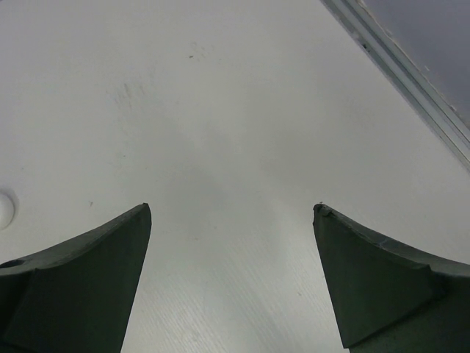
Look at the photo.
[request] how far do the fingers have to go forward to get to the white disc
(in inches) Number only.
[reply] 4.3
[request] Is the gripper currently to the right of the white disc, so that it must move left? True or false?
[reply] True.
